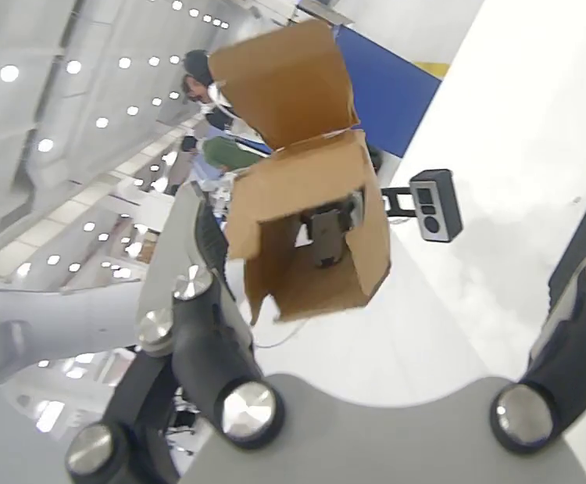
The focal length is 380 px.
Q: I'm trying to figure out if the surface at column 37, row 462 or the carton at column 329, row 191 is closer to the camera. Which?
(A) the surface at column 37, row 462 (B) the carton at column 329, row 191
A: (B)
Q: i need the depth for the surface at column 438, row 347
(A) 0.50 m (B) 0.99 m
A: (A)
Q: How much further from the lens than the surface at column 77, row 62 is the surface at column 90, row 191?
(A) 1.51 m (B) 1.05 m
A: (B)
